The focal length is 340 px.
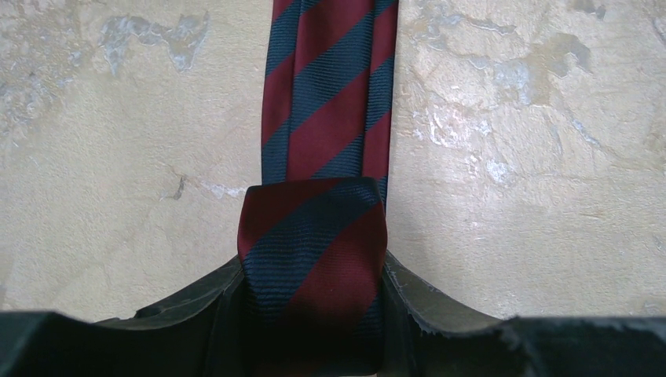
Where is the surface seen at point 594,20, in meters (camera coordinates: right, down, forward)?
(0.124, -0.082, 0.162)

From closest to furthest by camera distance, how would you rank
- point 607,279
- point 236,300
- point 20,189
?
point 236,300 < point 607,279 < point 20,189

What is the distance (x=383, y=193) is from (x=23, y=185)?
18.1cm

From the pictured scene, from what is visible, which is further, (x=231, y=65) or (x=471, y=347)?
(x=231, y=65)

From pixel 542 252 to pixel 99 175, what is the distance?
0.214m

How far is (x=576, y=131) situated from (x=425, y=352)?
0.148 metres

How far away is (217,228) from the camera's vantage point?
0.527ft

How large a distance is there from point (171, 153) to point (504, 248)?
0.537ft

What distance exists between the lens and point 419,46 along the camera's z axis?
166 mm

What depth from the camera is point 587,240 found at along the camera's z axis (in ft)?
0.489

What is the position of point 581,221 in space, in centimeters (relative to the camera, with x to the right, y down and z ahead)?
(10.9, 1.4, 15.0)

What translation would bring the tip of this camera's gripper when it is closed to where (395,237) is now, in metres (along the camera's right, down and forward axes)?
(0.034, -0.003, 0.007)

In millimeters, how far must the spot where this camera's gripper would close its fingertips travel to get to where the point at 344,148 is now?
44

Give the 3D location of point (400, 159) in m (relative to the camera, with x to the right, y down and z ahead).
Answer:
(0.029, -0.014, 0.159)

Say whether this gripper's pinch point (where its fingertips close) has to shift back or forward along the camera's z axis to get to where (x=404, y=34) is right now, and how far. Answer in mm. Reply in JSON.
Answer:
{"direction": "forward", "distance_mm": 19}

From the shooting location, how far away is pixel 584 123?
15.6 centimetres

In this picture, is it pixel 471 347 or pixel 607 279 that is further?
pixel 607 279

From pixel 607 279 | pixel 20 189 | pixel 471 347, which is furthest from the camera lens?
pixel 20 189

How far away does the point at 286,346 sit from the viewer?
99 millimetres

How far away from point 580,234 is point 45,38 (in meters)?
0.284

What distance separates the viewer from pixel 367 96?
0.515 feet

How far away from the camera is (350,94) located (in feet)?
0.506

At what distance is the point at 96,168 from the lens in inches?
6.63

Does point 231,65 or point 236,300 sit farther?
point 231,65

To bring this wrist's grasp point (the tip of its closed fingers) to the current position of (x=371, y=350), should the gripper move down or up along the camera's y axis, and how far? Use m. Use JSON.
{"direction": "down", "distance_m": 0.023}

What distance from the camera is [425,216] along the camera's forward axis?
0.509 ft
